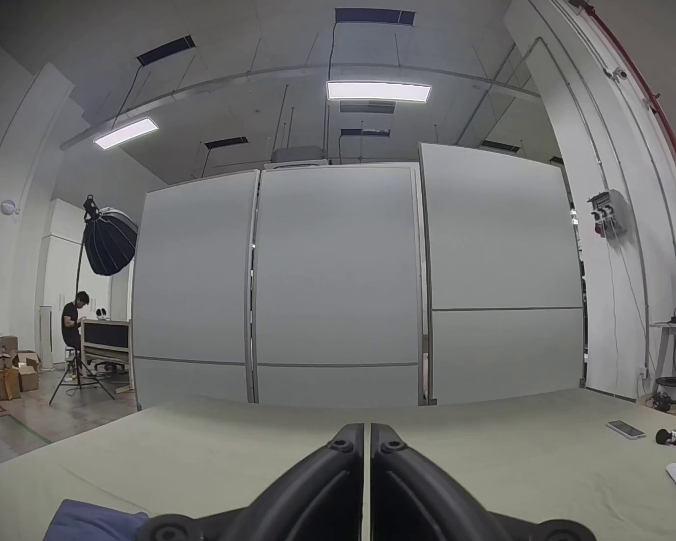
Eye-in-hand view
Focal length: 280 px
[request] How far is point 143,397 from where the picture was taken (m)?
[reply] 1.55 m
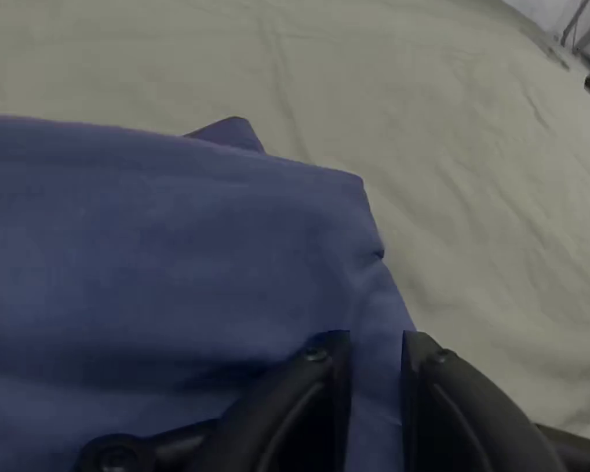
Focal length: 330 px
[request] How far is point 185,83 from where the picture was taken (m)?
[reply] 0.16 m
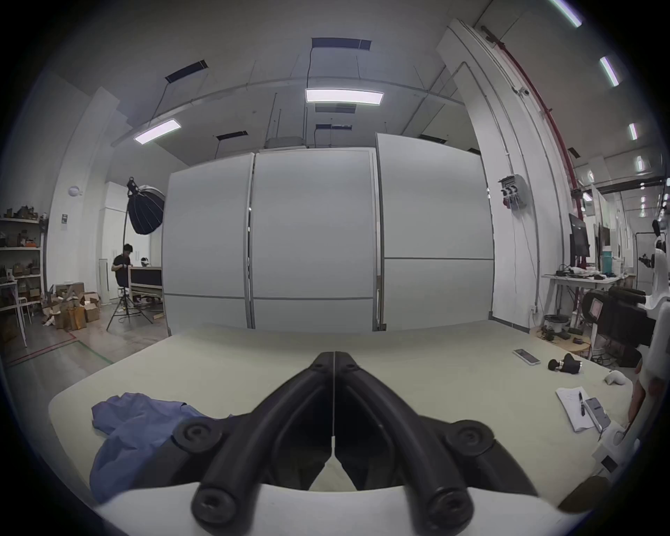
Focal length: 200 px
[request] How far is point 324,114 from where the picture was taken (m)?
[reply] 5.12 m
